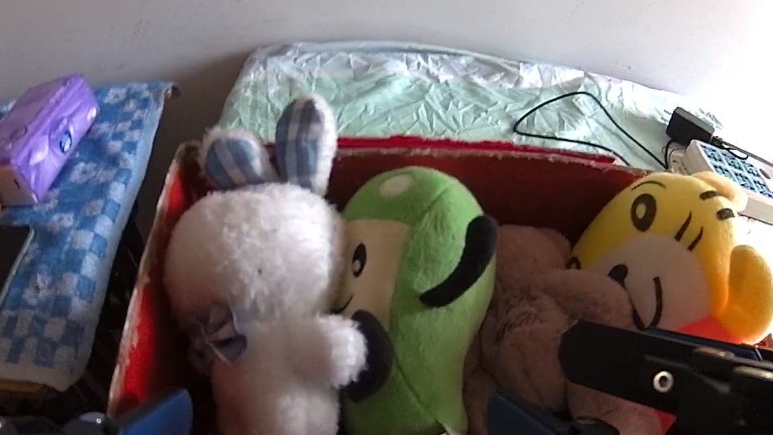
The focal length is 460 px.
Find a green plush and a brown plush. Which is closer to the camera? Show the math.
Green plush: at (416, 288), depth ≈ 17.2 cm
Brown plush: at (539, 296), depth ≈ 20.7 cm
Depths: 17.2 < 20.7
Answer: green plush
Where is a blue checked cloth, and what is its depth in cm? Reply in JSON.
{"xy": [41, 338], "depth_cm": 30.1}
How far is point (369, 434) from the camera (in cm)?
17.6
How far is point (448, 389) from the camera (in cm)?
17.6
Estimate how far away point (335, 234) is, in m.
0.19
